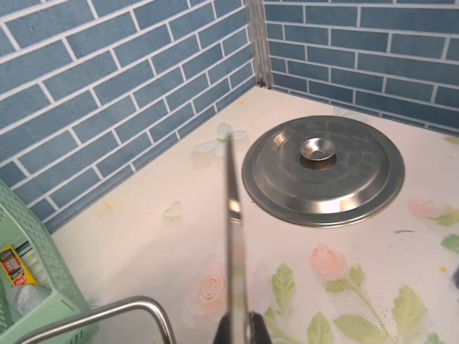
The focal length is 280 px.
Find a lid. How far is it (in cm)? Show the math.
Pixel: (324, 166)
Edge pixels: (242, 171), (403, 171)
Size in the image = 403 - 242 = 161 px
Real size ≈ 25.5 cm
Distance from the camera = focal length × real size / size in the image = 280 × 25.5 / 161 = 44.3 cm
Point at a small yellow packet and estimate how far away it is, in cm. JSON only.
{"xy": [17, 273], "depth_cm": 42.0}
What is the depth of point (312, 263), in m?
0.358
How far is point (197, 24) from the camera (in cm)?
58.9
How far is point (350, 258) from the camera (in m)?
0.353
